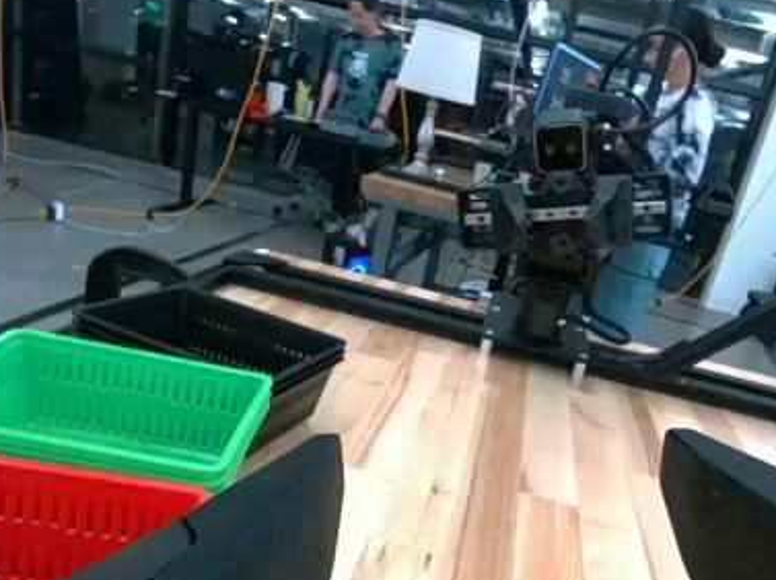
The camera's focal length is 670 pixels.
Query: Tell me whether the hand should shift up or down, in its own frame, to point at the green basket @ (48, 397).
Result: You'd move down.
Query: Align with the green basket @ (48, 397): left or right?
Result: For the green basket @ (48, 397), it's left.
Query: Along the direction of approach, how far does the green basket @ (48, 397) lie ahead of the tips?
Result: Roughly 273 millimetres.
